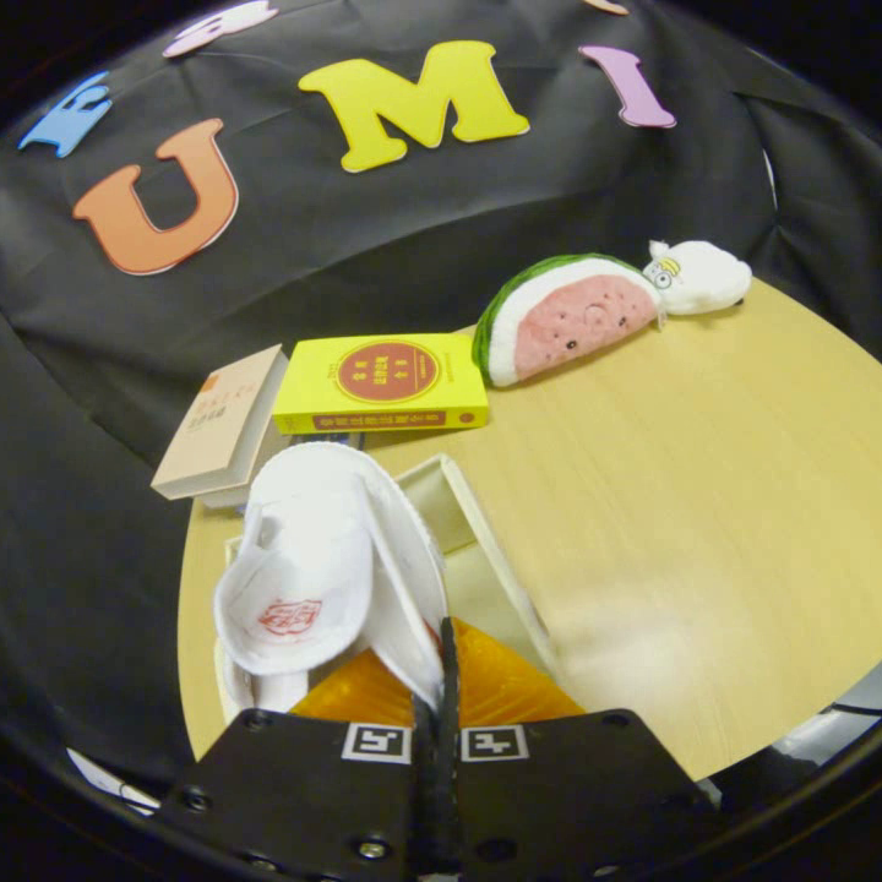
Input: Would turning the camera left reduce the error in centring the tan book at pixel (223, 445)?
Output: yes
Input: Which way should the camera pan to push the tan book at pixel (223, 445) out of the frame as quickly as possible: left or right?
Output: right
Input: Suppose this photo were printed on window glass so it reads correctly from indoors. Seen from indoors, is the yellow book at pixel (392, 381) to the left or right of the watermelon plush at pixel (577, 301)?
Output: left
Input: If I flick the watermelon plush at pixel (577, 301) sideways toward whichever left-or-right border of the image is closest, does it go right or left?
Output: right
